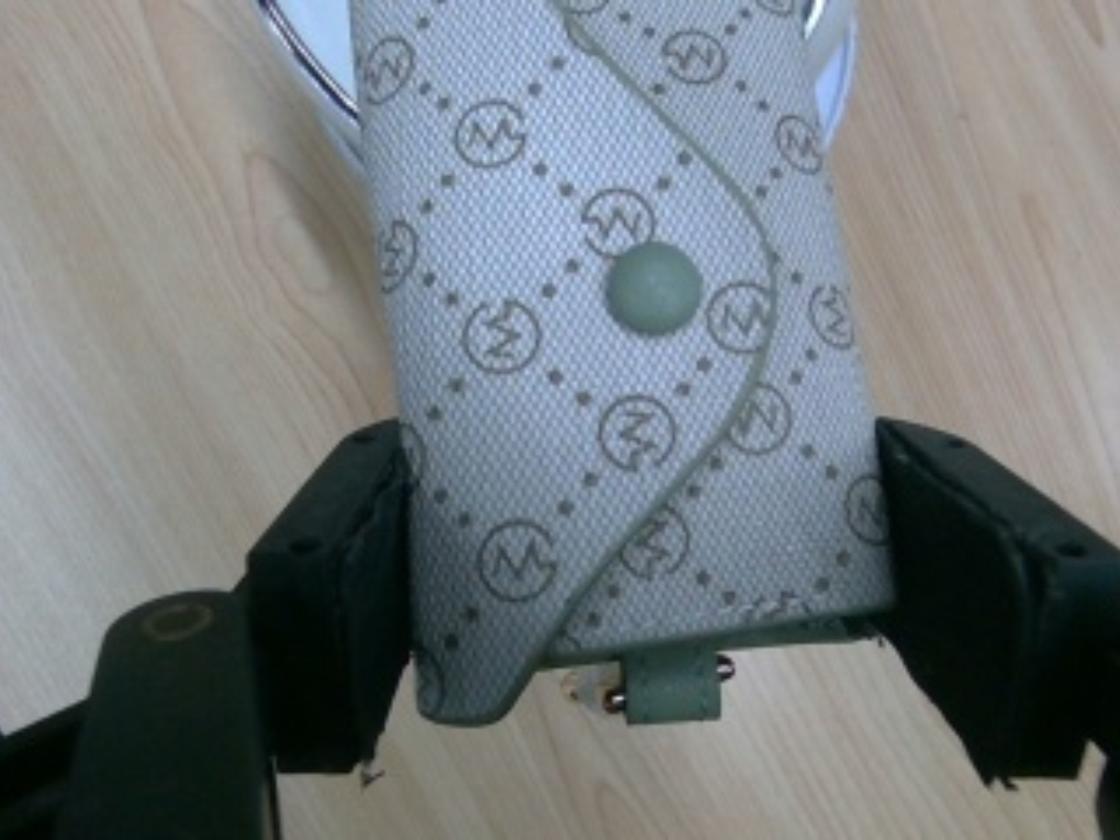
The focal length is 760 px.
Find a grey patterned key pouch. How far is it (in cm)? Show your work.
Position in the image: (649, 516)
Opposite edges: (400, 373), (853, 328)
Size in the image = √((853 − 400)² + (373 − 328)²) = 455 px
Physical size ≈ 5.3 cm
Distance = focal length × physical size / size in the image = 760 × 5.3 / 455 = 8.9 cm
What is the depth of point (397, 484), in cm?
8.3
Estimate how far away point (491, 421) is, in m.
0.083
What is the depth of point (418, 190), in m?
0.087
